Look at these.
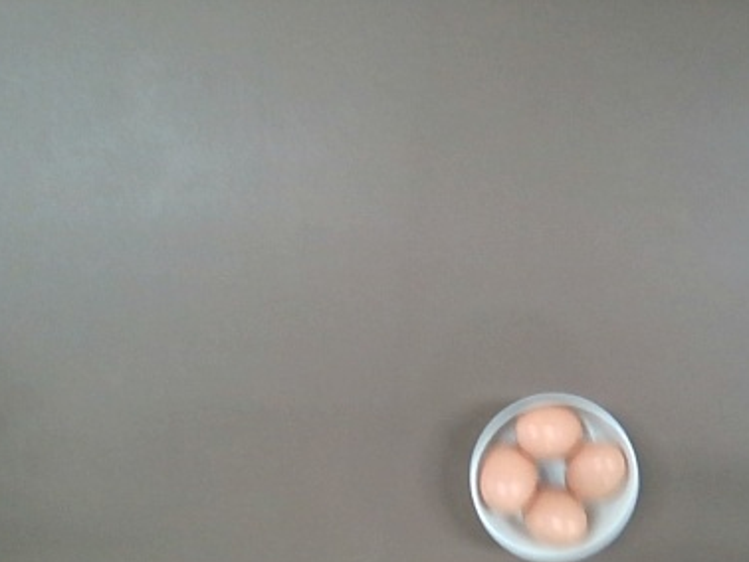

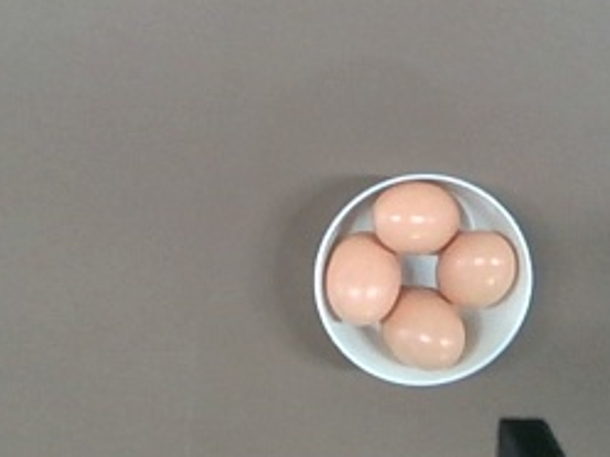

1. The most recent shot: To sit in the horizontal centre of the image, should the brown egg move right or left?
Left.
